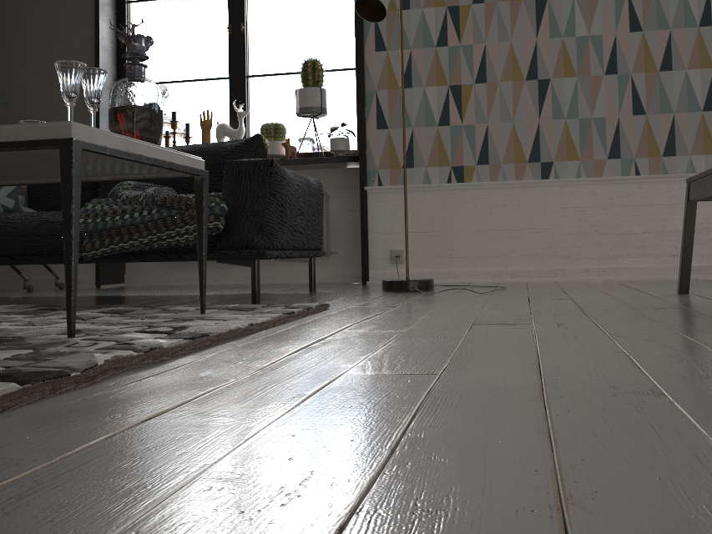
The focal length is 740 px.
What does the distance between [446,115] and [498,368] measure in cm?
334

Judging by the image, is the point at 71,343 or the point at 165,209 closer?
the point at 71,343

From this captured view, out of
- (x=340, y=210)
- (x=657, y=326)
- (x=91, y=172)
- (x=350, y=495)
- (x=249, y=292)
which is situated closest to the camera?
(x=350, y=495)

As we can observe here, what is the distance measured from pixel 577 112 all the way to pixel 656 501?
156 inches

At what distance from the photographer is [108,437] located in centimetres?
83

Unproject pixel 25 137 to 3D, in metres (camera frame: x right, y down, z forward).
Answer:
(-0.75, -0.30, 1.68)

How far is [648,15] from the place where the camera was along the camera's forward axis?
4.13m

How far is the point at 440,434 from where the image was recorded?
82 cm

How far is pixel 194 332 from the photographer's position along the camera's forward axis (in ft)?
5.58

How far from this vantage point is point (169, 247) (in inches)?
117

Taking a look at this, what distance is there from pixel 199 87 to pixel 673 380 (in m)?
38.9

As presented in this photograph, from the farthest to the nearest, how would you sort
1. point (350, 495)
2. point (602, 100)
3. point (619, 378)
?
point (602, 100) > point (619, 378) > point (350, 495)

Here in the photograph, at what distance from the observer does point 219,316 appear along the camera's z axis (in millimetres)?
2155

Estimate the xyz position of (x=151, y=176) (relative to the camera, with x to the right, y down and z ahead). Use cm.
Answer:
(-66, -29, 238)

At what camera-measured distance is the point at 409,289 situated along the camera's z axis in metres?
3.55

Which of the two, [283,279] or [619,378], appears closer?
[619,378]

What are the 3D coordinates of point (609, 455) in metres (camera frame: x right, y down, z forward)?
(0.24, 0.18, 0.71)

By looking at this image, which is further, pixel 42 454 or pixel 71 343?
pixel 71 343

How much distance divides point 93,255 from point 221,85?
3635cm

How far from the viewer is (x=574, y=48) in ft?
13.9

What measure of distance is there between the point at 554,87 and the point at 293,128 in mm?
33365

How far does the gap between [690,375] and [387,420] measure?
517mm

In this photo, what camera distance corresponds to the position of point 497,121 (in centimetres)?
433
